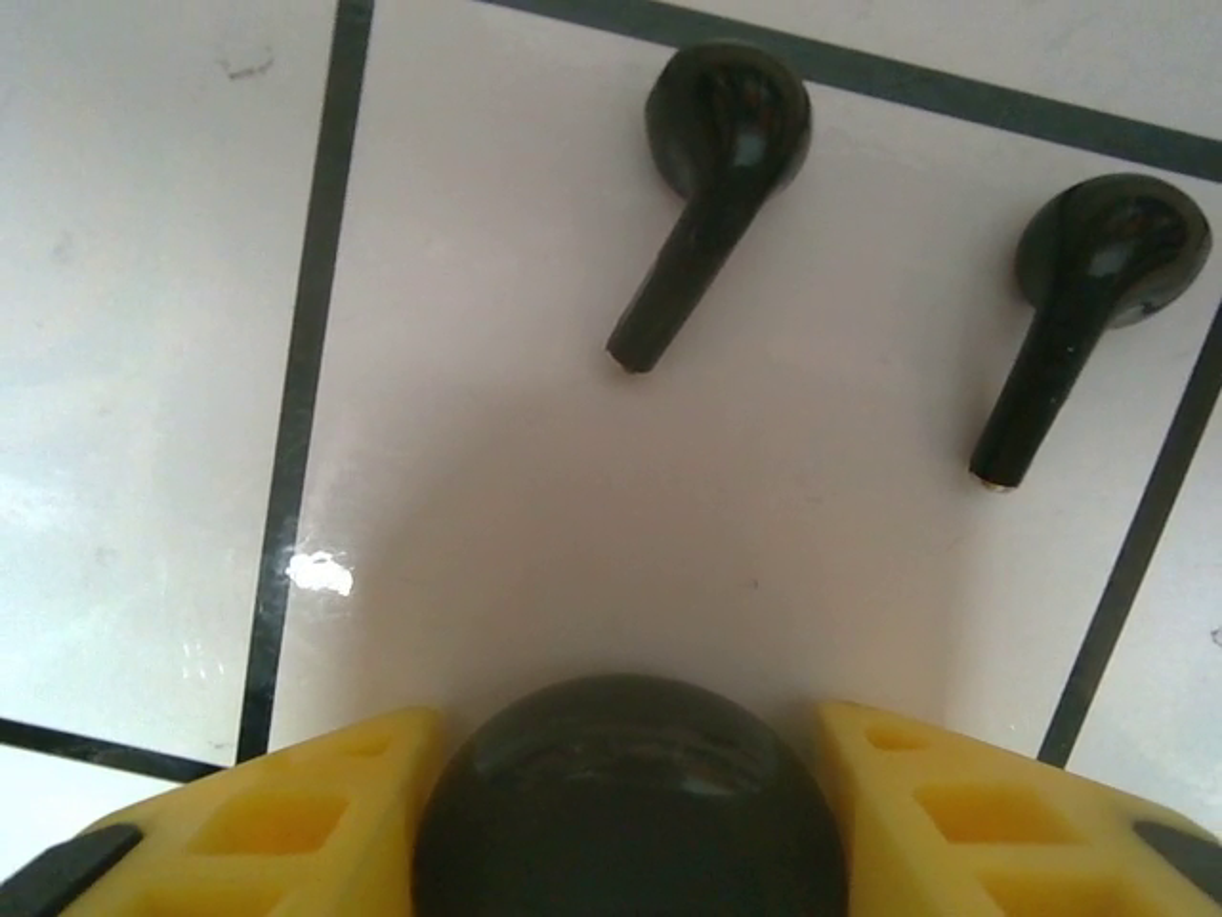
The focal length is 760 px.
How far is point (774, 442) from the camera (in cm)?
8.6
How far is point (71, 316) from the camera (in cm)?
8.5
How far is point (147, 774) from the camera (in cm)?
9.9
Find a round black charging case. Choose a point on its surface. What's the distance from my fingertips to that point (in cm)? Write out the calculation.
Where the fingertips would meet: at (627, 744), depth: about 9.3 cm
Round black charging case: at (631, 774), depth: about 7.5 cm
Ahead = object depth - fingertip depth = 7.5 - 9.3 = -1.8 cm
Right of the fingertips: about 0.0 cm
Down from the fingertips: about -0.3 cm
Distance = sqrt(ahead^2 + right^2 + down^2) = sqrt((-1.8)^2 + 0.0^2 + (-0.3)^2) = 1.8 cm
